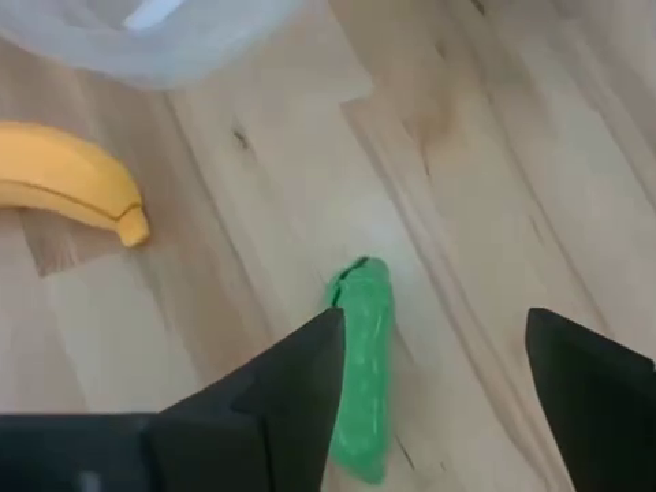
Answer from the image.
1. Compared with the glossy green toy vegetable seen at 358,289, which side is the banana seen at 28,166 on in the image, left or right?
left
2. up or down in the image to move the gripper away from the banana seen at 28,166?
down
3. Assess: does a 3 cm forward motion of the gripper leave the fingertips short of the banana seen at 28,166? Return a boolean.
true
